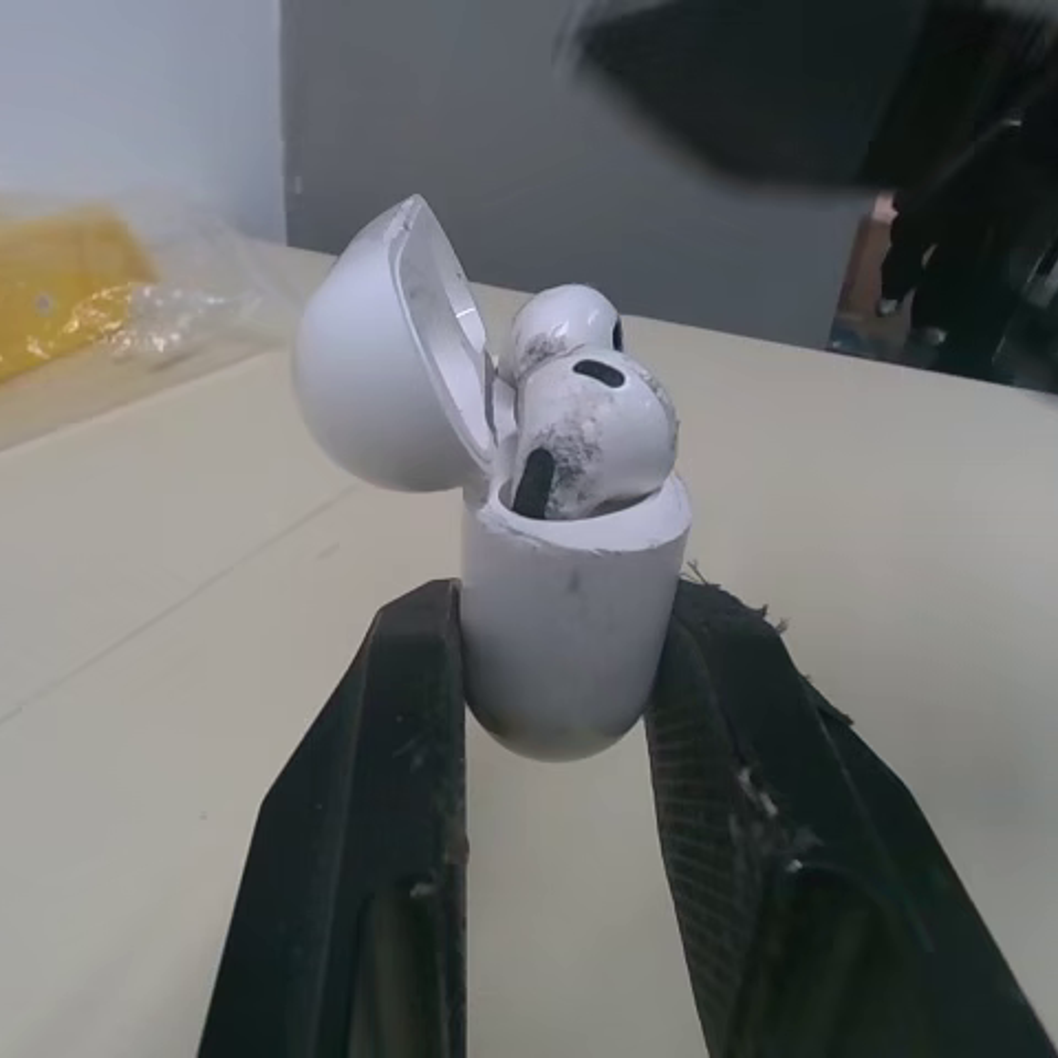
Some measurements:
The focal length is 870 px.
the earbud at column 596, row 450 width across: 1.4 centimetres
